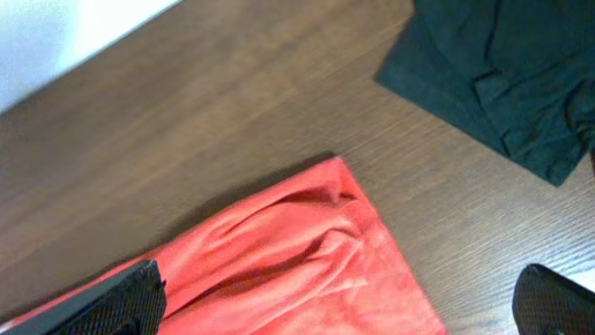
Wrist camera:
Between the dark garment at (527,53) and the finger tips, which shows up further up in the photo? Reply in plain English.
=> The dark garment at (527,53) is further up in the photo.
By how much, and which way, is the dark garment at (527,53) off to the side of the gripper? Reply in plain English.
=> Taken left-right from the claw, the dark garment at (527,53) is located 17cm right.
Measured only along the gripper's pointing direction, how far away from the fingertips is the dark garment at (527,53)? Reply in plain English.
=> The approach-axis offset between the TCP and the dark garment at (527,53) is 28cm.
